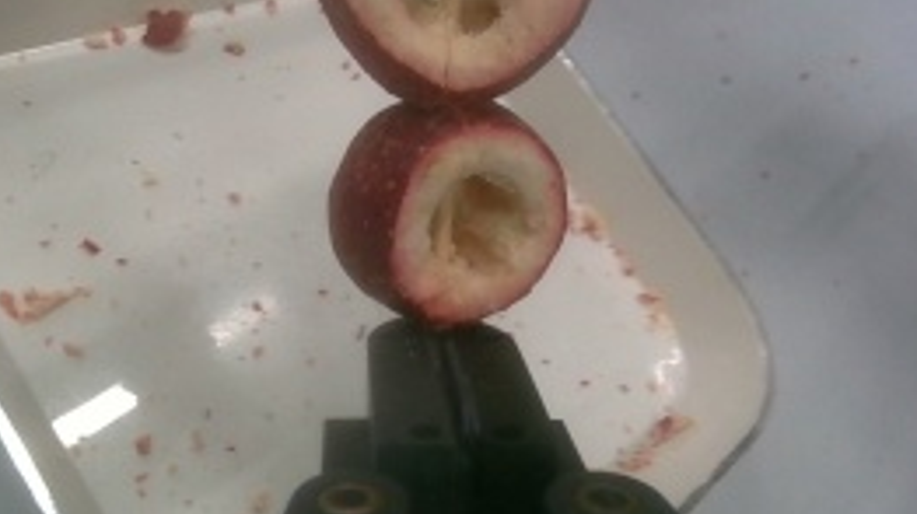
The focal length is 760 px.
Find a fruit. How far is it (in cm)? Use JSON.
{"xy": [456, 145], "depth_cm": 7.7}
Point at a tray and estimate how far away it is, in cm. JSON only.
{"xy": [96, 169], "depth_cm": 14.0}
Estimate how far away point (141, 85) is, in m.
0.151
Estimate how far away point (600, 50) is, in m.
0.225
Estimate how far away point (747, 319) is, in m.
0.172
